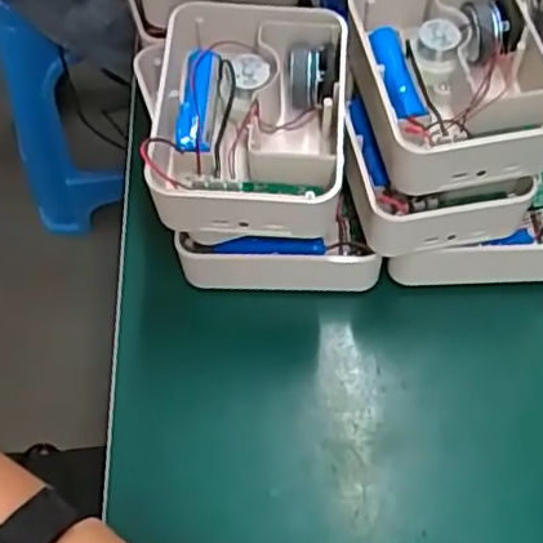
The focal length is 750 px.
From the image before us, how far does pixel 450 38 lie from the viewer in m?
0.425

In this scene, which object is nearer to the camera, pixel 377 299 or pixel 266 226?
pixel 266 226

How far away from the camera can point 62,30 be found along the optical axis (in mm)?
1000

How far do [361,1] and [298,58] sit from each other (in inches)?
2.53

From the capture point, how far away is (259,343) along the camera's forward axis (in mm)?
511

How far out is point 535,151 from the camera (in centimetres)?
40.2

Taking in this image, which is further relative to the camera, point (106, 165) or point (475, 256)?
point (106, 165)

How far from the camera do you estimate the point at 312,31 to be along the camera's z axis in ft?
1.383

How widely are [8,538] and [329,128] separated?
261 millimetres

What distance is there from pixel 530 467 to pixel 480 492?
35 millimetres

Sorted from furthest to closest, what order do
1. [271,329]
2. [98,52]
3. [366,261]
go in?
[98,52], [271,329], [366,261]

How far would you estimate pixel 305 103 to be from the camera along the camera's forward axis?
435mm

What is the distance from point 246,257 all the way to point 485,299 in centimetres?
16.0

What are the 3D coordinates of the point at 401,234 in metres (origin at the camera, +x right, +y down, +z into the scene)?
(0.074, -0.021, 0.421)

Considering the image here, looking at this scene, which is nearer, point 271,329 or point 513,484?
point 513,484

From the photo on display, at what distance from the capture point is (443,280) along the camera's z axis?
1.552 feet

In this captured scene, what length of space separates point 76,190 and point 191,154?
0.928 m

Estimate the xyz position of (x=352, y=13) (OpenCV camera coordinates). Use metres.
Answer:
(0.049, -0.152, 0.447)

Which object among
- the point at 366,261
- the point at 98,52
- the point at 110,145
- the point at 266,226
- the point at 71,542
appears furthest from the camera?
the point at 110,145

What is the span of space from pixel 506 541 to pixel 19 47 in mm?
938

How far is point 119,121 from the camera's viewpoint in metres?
1.143

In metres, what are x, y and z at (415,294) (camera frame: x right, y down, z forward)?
(0.095, 0.015, 0.488)

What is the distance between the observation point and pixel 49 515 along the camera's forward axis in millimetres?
337
